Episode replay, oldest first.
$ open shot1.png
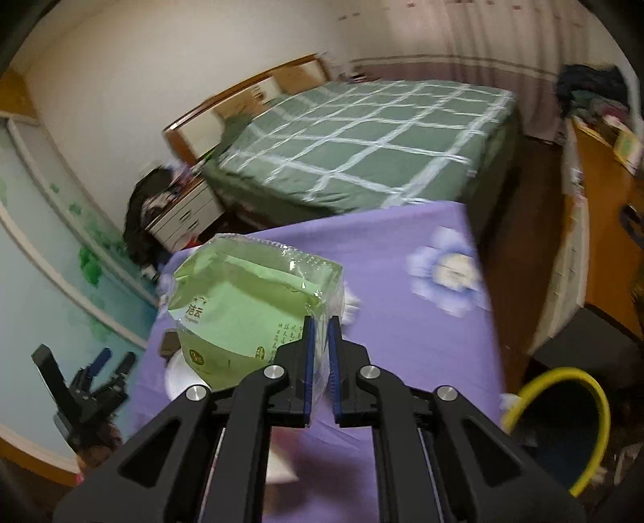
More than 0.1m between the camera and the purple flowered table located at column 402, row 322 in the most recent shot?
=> Yes
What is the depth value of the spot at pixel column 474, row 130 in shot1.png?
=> Its depth is about 0.812m.
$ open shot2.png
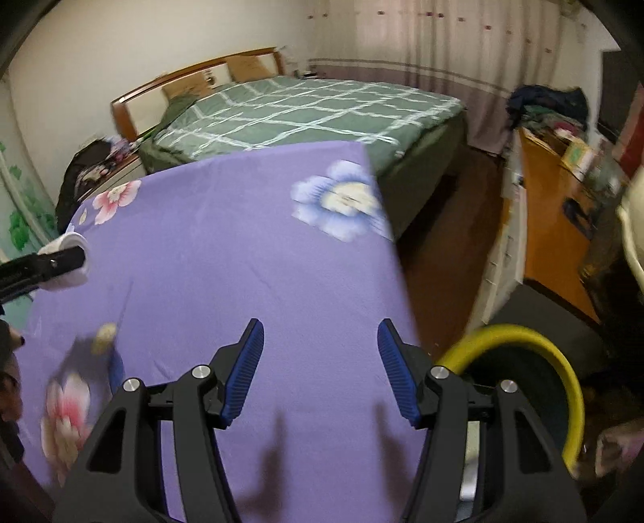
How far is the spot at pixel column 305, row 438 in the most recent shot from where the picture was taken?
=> Estimated at 0.131m.
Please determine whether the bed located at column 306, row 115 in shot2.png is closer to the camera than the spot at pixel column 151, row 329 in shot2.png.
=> No
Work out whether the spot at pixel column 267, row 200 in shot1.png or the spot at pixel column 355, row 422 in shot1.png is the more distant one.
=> The spot at pixel column 267, row 200 in shot1.png.
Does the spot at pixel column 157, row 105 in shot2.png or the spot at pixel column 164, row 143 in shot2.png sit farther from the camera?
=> The spot at pixel column 157, row 105 in shot2.png is farther.
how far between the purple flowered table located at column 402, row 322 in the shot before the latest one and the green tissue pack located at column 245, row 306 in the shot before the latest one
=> roughly 0.218m
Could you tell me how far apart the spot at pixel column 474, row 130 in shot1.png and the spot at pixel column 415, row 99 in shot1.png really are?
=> ~0.685m
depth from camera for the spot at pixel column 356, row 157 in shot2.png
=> 0.327m, roughly.
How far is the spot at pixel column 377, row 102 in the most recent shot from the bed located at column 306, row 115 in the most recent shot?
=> The distance is about 0.459m.
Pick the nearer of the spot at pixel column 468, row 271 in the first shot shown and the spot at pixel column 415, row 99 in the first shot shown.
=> That would be the spot at pixel column 468, row 271 in the first shot shown.
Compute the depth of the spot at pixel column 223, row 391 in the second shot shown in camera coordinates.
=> 0.068m.
